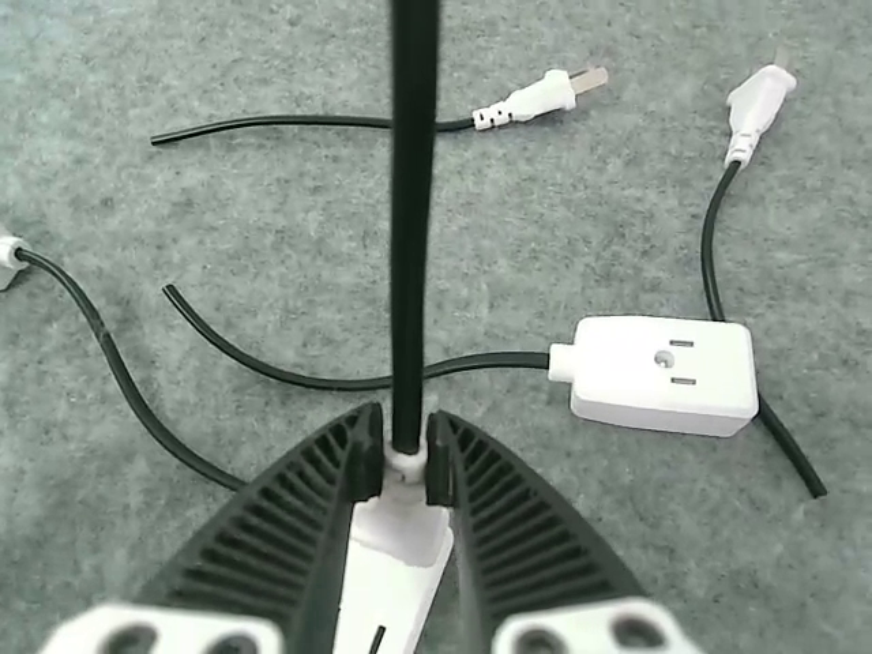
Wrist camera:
[request] Does the white connector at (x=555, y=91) need to move down or up in the image so that it reaches the white corded socket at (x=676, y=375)?
[reply] Down.
[request] Is the white corded socket broader than 1 cm? Answer yes or no.
[reply] Yes.
[request] Should the white corded socket be moved right or left so that it lands in the horizontal middle of the photo?
[reply] Left.
